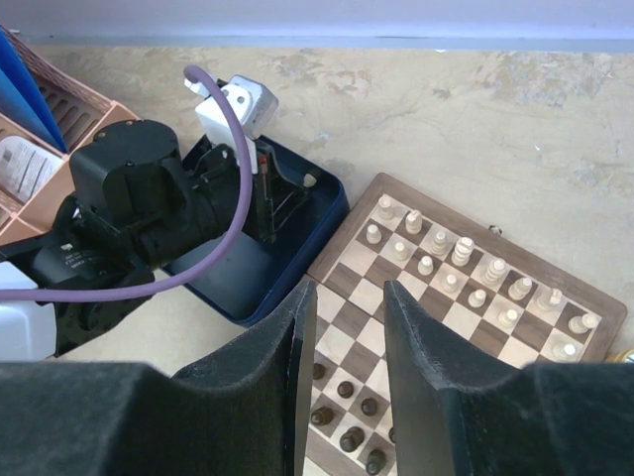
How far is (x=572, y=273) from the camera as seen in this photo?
0.43m

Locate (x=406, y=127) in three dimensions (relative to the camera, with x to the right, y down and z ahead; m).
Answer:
(0.112, -0.137, 0.528)

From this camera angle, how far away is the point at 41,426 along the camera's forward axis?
0.03 meters

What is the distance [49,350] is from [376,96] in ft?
1.45

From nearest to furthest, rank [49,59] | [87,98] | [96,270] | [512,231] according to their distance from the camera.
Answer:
[96,270], [512,231], [87,98], [49,59]

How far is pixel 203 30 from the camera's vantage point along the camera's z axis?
64.5 cm

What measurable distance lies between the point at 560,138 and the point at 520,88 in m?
0.08

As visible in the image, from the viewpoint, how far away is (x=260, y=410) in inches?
2.42

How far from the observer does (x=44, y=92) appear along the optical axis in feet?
2.11

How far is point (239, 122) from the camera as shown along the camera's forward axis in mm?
330

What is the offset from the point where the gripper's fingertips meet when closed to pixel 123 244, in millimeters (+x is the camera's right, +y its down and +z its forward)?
(-150, -13, 173)

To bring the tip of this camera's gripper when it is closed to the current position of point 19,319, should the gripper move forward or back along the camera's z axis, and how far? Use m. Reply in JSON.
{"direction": "forward", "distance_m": 0.122}

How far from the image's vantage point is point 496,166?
488 mm

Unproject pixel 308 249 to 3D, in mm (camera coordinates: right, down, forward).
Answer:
(-8, 12, 444)

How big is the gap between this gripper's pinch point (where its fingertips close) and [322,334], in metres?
0.30

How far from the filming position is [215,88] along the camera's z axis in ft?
1.08

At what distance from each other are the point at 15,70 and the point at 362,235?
1.366ft

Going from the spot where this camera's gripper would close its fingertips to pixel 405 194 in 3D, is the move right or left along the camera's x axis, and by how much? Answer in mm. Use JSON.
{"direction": "right", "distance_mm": 87}

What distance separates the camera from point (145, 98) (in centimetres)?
62.3

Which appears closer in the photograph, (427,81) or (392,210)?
(392,210)

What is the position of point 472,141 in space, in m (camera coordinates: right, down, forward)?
(0.187, -0.116, 0.505)

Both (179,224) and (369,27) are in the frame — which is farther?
(369,27)

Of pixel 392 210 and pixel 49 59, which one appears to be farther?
pixel 49 59

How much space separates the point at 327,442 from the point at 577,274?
12.12 inches

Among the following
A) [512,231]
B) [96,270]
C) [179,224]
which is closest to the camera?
[96,270]

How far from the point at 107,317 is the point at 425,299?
28.2cm

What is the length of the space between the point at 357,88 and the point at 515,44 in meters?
0.21
